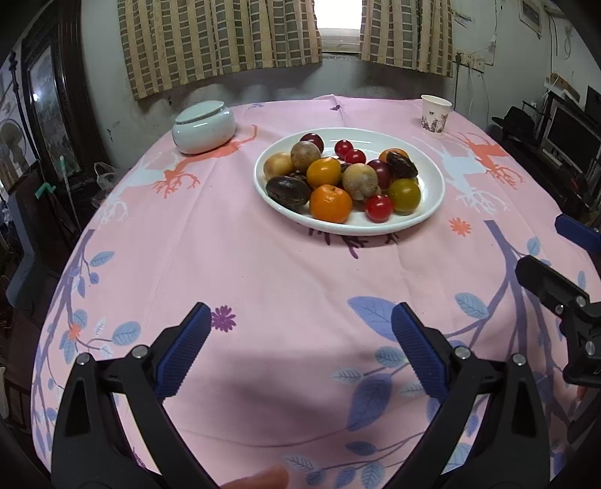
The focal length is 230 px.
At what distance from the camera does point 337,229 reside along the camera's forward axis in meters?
0.210

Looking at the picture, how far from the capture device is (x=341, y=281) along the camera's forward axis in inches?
8.25

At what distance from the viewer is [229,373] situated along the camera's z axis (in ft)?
0.515

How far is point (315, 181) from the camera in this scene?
0.825ft

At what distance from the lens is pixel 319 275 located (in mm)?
215

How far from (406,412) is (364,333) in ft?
0.258

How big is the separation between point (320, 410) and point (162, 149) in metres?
0.566

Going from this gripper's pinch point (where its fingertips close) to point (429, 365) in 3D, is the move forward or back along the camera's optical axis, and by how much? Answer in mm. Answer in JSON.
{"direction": "back", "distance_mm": 63}

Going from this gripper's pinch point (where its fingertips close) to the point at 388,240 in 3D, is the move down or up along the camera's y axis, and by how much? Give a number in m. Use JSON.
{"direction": "up", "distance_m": 0.033}

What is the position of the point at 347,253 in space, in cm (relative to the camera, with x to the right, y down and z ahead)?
(4.7, 1.5, 22.8)

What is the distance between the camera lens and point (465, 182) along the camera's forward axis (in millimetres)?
303

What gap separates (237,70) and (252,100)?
0.212 meters

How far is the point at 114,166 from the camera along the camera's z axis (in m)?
1.072

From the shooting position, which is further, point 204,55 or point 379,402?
point 204,55

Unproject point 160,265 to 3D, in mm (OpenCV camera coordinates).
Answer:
(-161, 31, 229)

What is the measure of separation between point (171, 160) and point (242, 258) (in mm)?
330

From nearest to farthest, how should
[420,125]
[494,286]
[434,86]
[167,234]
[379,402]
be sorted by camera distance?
[379,402] → [494,286] → [167,234] → [420,125] → [434,86]

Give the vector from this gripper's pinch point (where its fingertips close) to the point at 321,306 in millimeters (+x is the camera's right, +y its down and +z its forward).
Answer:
(19, 24, 65)

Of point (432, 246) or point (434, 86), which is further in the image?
point (434, 86)

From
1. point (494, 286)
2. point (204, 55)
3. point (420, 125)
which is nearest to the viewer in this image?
point (494, 286)

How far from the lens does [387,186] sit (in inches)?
10.28

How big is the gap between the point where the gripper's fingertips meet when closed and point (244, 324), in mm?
85

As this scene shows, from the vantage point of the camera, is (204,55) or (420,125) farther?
(204,55)

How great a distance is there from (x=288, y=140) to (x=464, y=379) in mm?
371

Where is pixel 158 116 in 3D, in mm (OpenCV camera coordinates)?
(-752, -646, 929)

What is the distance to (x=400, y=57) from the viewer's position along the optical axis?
66.6 centimetres

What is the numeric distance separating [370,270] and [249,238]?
0.437ft
